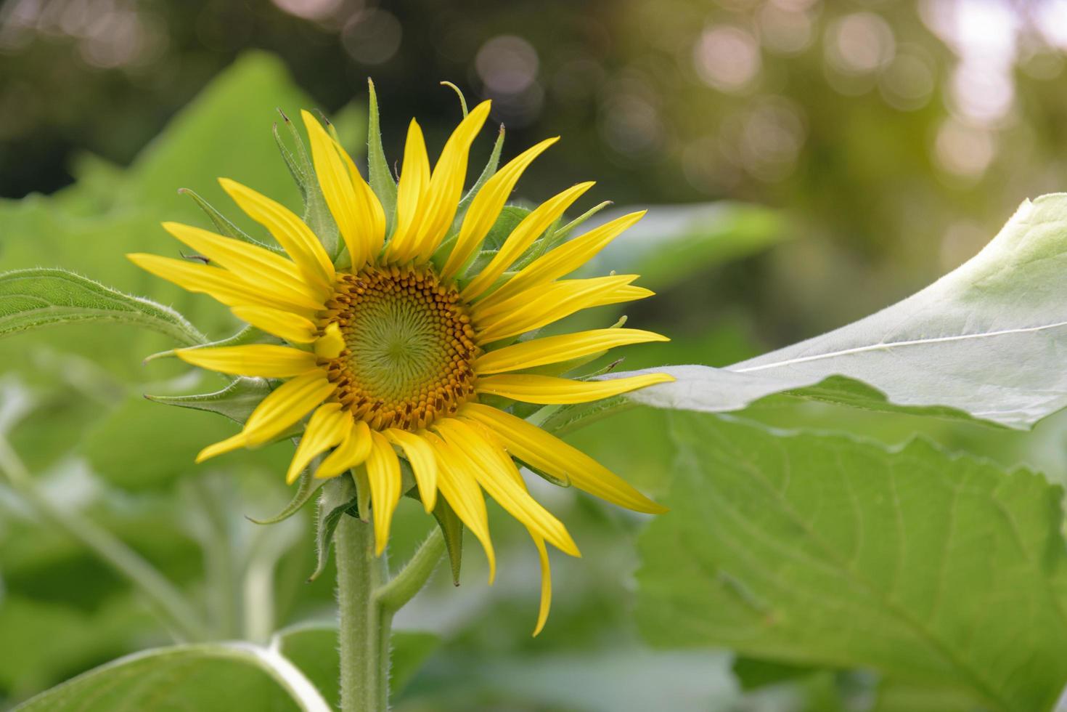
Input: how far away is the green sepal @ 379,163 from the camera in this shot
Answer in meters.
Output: 0.413 m
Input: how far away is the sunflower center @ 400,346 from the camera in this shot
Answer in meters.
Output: 0.434 m
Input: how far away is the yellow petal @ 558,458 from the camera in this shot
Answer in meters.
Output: 0.393 m
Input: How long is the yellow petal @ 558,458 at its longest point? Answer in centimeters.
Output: 5.6 cm
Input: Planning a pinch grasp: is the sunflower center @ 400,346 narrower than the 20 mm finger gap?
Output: no
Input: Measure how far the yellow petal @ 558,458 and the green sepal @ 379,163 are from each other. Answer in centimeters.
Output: 9.1 cm
